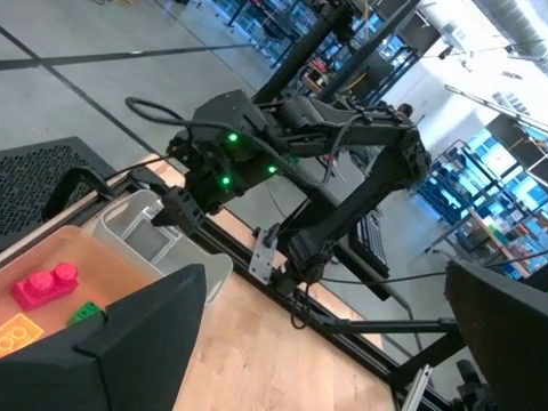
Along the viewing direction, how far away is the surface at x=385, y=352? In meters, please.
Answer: 0.90 meters or so.
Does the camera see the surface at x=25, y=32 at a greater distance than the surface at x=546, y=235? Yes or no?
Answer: No
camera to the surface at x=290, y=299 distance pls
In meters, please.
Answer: It's 0.78 meters away.
